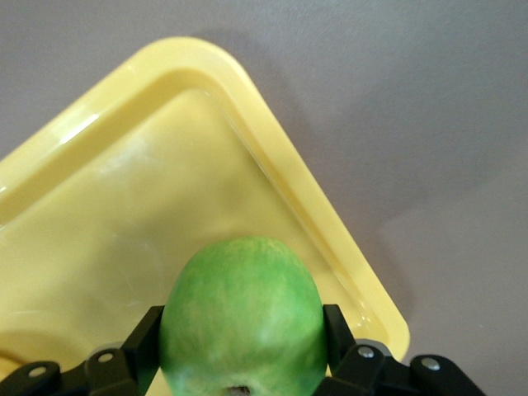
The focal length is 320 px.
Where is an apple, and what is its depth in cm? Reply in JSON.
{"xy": [242, 325], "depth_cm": 12.1}
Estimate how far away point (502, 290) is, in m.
0.25
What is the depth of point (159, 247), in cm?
22.3
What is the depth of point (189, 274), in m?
0.14
